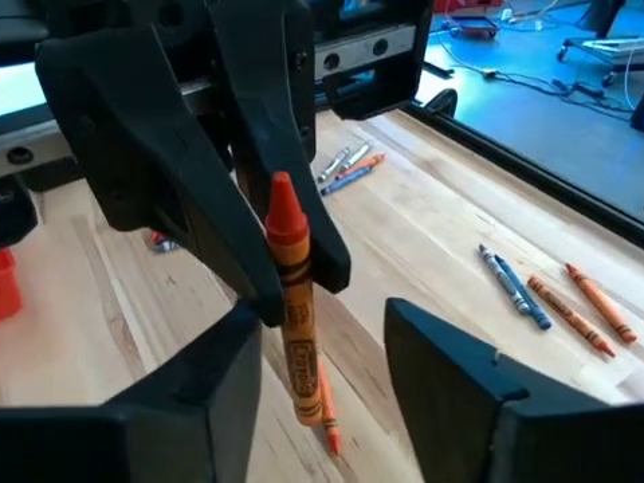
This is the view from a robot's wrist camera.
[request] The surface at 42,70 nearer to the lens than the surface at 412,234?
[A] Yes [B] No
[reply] [A]
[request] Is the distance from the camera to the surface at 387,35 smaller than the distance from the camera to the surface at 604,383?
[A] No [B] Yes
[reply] [B]
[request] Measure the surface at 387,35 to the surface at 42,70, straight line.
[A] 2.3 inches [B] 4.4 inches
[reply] [B]
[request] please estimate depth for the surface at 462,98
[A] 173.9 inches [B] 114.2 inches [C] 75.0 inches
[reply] [B]
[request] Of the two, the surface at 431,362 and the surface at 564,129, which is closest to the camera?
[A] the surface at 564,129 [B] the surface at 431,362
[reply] [B]
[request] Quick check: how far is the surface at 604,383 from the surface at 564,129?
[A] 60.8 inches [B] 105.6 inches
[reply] [B]
